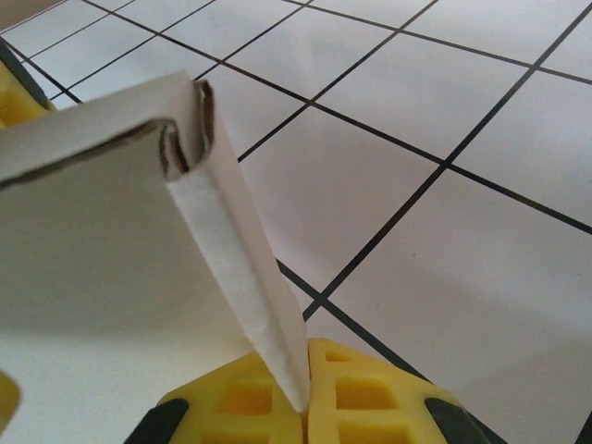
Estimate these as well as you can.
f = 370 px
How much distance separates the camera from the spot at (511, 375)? ~0.133 meters
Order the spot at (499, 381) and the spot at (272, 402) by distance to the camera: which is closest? the spot at (272, 402)
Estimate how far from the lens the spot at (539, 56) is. ~0.230 meters
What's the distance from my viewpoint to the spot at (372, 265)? ~0.168 meters
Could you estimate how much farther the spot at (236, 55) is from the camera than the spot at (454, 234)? ~0.127 meters
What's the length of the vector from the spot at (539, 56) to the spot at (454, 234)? ~0.151 meters
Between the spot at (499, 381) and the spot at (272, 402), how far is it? ~0.107 meters
